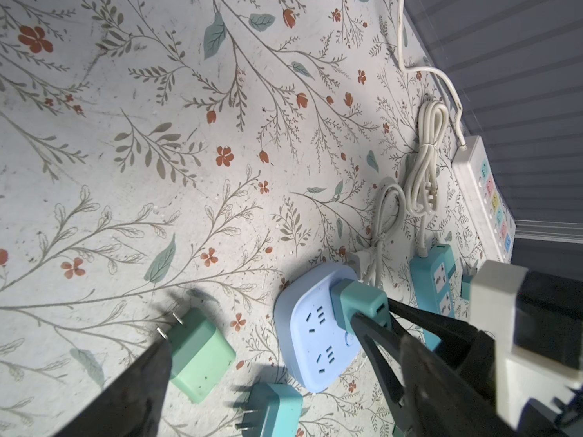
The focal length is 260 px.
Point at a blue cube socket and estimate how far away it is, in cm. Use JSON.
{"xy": [432, 269], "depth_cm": 38.5}
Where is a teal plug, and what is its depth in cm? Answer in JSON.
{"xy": [276, 401], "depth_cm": 22.6}
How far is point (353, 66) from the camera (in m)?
0.322
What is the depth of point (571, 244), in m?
0.714
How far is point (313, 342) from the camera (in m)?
0.247
